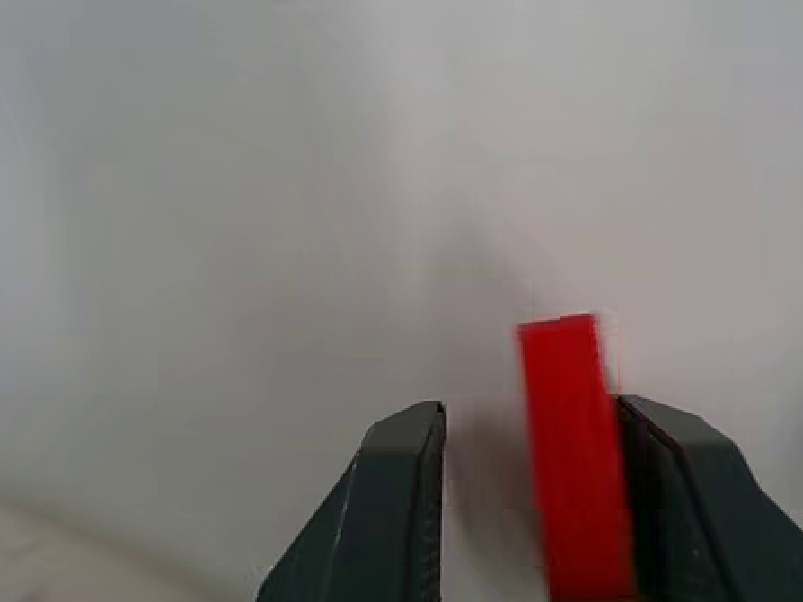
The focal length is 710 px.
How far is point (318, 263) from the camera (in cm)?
12.3
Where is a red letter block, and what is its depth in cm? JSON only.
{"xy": [575, 457], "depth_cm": 8.5}
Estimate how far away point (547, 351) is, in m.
0.089
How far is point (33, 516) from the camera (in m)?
0.106
